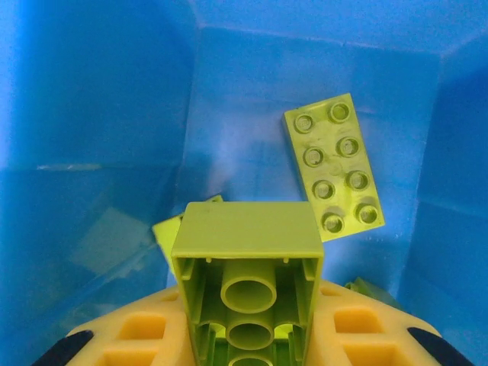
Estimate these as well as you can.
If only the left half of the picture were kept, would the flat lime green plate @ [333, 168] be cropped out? yes
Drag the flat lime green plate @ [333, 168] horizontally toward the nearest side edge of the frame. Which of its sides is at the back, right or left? left
